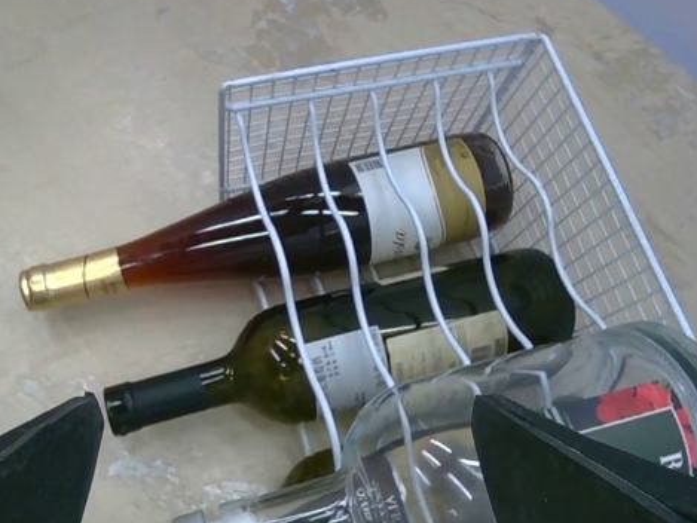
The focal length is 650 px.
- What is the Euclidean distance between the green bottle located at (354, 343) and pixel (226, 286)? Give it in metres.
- 0.125 metres
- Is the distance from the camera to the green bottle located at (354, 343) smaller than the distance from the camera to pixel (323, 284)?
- Yes
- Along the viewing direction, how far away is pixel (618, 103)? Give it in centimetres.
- 58.9 centimetres
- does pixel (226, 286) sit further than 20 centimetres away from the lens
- Yes
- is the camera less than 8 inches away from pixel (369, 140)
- No
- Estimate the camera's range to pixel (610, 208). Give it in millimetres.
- 372 millimetres
